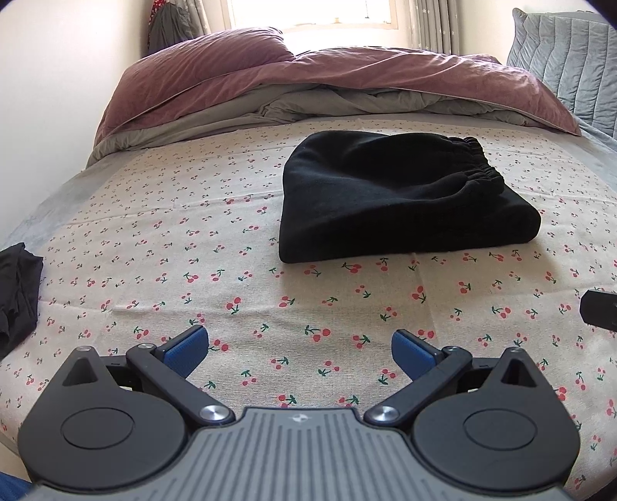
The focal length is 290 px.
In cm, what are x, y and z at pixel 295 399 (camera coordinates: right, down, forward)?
(-0.2, 8.6, 16.6)

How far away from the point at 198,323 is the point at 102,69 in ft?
6.775

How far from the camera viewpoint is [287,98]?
66.8 cm

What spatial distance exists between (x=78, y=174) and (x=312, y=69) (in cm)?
75.6

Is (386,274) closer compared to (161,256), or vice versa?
(386,274)

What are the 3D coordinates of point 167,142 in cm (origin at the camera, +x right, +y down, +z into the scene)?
(-39.7, -36.2, 74.3)

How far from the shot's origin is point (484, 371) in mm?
78

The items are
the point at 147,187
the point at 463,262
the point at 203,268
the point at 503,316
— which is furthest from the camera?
the point at 147,187

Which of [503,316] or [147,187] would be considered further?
[147,187]

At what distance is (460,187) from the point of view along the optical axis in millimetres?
247

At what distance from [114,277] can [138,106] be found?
727 millimetres

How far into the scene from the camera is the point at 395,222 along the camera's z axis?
0.237 m

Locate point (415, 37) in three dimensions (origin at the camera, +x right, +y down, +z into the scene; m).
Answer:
(0.947, -1.840, 1.658)

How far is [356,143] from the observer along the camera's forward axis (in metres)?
0.324

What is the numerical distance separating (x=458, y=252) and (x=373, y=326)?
12.3 centimetres

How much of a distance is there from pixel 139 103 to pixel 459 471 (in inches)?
39.79

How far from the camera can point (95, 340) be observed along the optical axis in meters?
0.214

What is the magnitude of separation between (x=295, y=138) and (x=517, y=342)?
53.2cm

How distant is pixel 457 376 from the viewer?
0.245ft

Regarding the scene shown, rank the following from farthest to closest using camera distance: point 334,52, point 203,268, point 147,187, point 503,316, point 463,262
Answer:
point 334,52
point 147,187
point 203,268
point 463,262
point 503,316

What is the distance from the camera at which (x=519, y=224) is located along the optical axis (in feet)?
0.770

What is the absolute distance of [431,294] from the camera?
0.699 ft

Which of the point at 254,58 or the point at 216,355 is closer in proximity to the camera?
the point at 216,355
